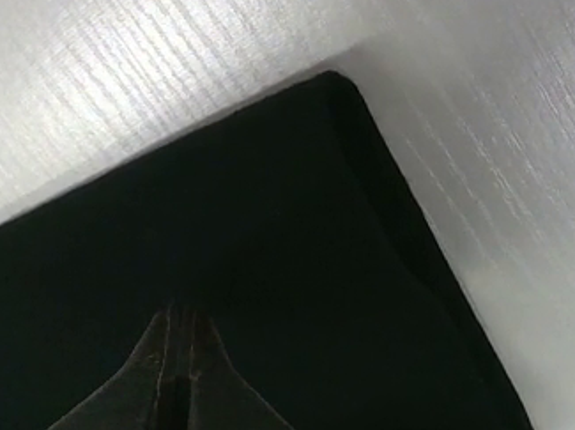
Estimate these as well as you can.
Range to the point at (439, 232)?
5.9 inches
Quick sanity check: the point at (467, 310) more than 4 inches out from the camera? Reply YES or NO.
YES
What's the distance from my viewpoint to the point at (390, 301)?
6.3 inches
